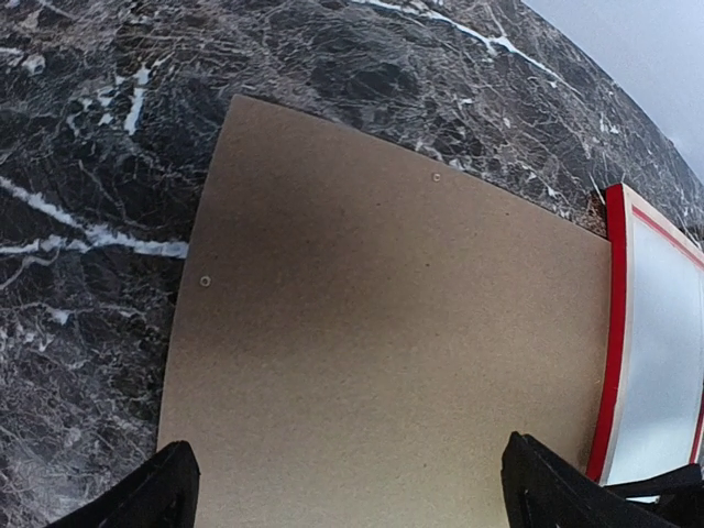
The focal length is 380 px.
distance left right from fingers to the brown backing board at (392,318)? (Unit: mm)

right 21

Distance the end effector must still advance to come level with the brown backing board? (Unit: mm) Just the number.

95

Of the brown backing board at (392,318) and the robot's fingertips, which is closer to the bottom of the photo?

the robot's fingertips

